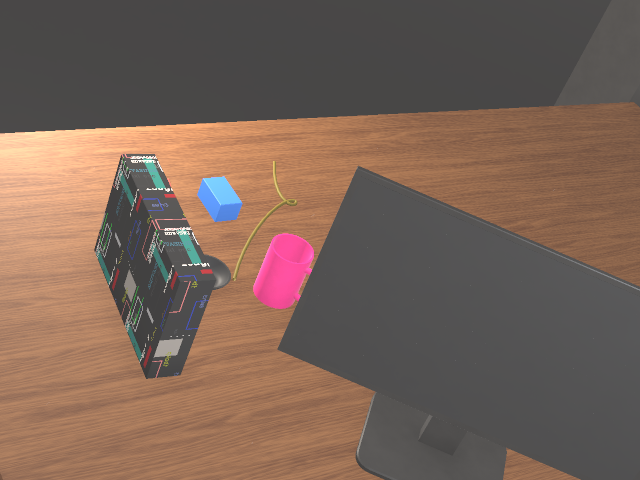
Input: Distance of the mug at (283, 271) from the lens?
A) 1.83 metres
B) 2.71 metres
Output: A
Input: Tell me if the block at (219, 199) is nearer to the camera than 3 metres.
A) No
B) Yes
Output: B
Input: Distance between the surface at (211, 96) and the monitor at (470, 342) please
A) 0.80 metres
B) 3.75 metres
C) 1.34 metres
D) 2.24 metres
Output: D
Input: Range to the monitor at (470, 342)?
A) 3.13 metres
B) 0.82 metres
C) 0.42 metres
D) 1.61 metres
Output: D
Input: Report the depth value at the surface at (513, 439).
A) 3.60 metres
B) 1.68 metres
Output: B
Input: From where this photo was taken, how far away is the surface at (566, 181)?
A) 0.45 metres
B) 1.40 metres
C) 2.48 metres
D) 0.79 metres
Output: C
Input: Q: distance between the mug at (283, 271) and the block at (219, 199)?
A) 0.14 metres
B) 0.56 metres
C) 0.22 metres
D) 0.35 metres
Output: C
